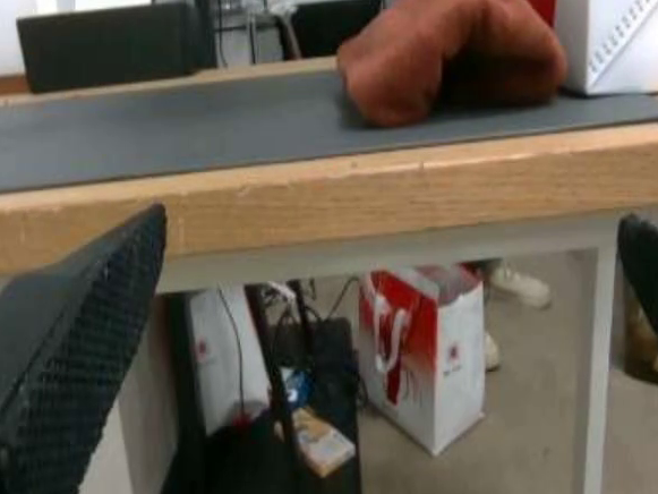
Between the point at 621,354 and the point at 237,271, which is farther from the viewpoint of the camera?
the point at 621,354

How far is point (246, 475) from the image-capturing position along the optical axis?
3.982 feet

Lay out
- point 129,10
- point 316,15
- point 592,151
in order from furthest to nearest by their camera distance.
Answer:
point 316,15 > point 129,10 > point 592,151

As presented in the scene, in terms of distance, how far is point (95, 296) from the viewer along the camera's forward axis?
0.305 feet

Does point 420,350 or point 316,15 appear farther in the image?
point 316,15

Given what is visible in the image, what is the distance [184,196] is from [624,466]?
1313mm

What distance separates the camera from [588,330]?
3.012ft

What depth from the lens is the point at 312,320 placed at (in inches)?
71.84

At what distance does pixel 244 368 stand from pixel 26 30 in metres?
0.741

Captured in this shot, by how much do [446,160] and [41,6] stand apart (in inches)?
32.99

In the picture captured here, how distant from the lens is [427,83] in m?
0.302

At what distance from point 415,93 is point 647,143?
0.119 metres

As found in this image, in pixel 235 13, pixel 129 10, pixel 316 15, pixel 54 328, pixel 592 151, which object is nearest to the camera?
pixel 54 328

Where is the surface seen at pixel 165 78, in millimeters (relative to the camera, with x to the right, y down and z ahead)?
(-232, -182, 784)

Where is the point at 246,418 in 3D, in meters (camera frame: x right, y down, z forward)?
(-0.193, 0.305, 1.338)

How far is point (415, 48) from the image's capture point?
29.7 centimetres

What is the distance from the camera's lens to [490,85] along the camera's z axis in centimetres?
32.2

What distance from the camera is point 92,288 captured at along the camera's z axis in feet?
0.301

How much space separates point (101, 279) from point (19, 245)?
0.576 ft

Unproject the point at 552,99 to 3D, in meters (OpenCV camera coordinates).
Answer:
(0.131, -0.065, 0.313)

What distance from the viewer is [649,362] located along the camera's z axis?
4.938ft

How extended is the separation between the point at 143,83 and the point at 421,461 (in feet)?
3.002

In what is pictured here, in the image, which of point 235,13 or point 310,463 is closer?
point 310,463
